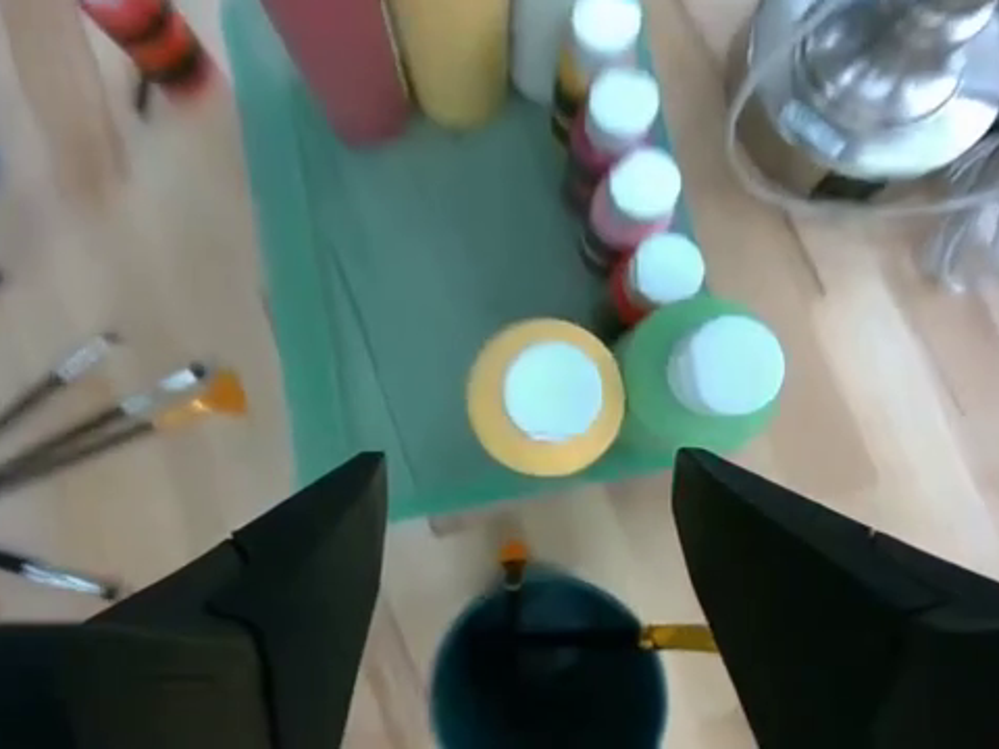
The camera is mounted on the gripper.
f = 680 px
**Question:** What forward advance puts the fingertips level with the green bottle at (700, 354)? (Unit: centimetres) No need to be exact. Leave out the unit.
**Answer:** 8

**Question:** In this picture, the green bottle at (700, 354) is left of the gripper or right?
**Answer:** right

